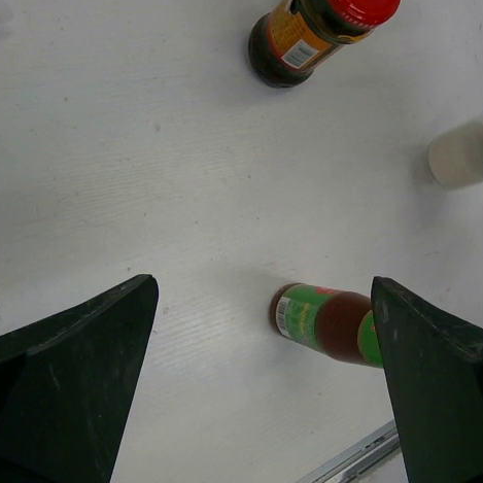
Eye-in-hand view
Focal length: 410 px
* **the cap seen at [360, 6] depth value:** 0.262 m
* **the red-lidded jar seen at [315, 22] lateral offset from jaws:** right 0.031 m
* **the red-lidded jar seen at [315, 22] forward distance from tips along the tool axis:** 0.215 m
